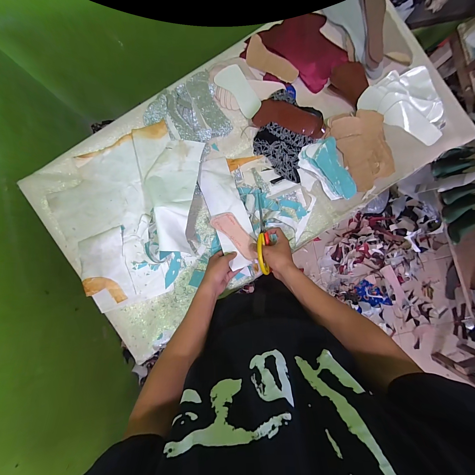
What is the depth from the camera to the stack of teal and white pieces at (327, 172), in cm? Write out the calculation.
Opposite edges: (319, 139), (347, 199)
Actual size parallel to the image plane ~ 18.9 cm
Size in the image = sqrt((347 - 319)**2 + (199 - 139)**2) = 66 px
Focal length ~ 230 px
Depth = focal length * actual size / size in the image = 230 * 18.9 / 66 = 65.9 cm
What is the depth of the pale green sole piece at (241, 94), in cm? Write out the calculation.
Opposite edges: (221, 69), (258, 110)
Actual size parallel to the image plane ~ 15.6 cm
Size in the image = sqrt((258 - 221)**2 + (110 - 69)**2) = 55 px
Depth = focal length * actual size / size in the image = 230 * 15.6 / 55 = 65.2 cm
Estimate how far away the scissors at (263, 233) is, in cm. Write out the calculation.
Opposite edges: (261, 189), (262, 273)
Actual size parallel to the image plane ~ 22.2 cm
Size in the image = sqrt((262 - 261)**2 + (273 - 189)**2) = 84 px
Depth = focal length * actual size / size in the image = 230 * 22.2 / 84 = 60.8 cm
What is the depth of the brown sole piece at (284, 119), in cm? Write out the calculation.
Opposite edges: (251, 118), (323, 132)
Actual size parallel to the image plane ~ 20.5 cm
Size in the image = sqrt((323 - 251)**2 + (132 - 118)**2) = 73 px
Depth = focal length * actual size / size in the image = 230 * 20.5 / 73 = 64.6 cm
